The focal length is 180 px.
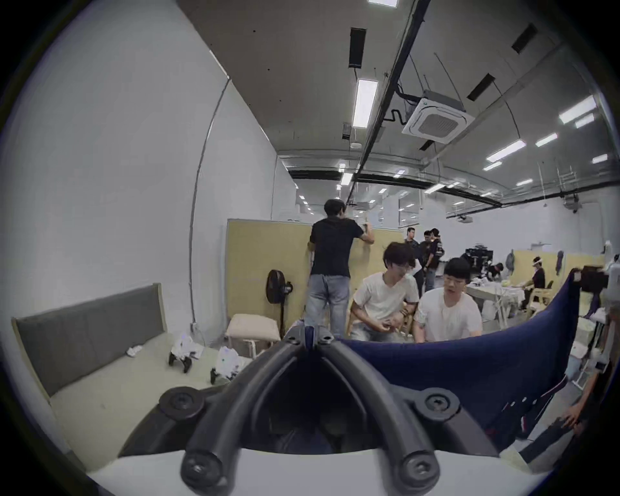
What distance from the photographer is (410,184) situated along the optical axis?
606.0 centimetres

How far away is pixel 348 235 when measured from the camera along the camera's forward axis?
1.608 metres

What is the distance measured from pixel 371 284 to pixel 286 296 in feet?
3.136

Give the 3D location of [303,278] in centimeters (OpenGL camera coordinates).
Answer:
(-6.9, -31.9, -195.0)

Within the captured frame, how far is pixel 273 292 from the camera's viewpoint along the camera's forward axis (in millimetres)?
1800

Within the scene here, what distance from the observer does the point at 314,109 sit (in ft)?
14.585

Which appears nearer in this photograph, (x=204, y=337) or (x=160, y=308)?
(x=160, y=308)

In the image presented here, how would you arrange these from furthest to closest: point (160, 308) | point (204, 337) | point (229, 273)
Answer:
point (229, 273)
point (204, 337)
point (160, 308)

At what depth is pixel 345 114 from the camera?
4.514 meters

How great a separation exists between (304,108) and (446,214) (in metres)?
6.945

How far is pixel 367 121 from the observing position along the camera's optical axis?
2.673 metres

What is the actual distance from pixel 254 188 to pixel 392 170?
5726 mm

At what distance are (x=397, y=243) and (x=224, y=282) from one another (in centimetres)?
186.6

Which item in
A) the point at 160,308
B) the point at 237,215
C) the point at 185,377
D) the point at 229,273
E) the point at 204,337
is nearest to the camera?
the point at 185,377

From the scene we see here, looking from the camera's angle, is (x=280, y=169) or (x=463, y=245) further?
(x=463, y=245)

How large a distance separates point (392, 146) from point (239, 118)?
20.649 feet

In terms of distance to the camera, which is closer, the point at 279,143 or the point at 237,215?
the point at 237,215

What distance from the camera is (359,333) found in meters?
1.275

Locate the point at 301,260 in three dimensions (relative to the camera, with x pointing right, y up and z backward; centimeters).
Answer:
(-8.6, -12.4, -195.5)

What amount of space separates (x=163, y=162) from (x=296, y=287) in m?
1.722

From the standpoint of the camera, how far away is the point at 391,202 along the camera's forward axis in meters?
7.019

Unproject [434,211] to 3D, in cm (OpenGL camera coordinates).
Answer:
(529.6, 156.2, -652.4)

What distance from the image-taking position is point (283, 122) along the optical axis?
5.162m
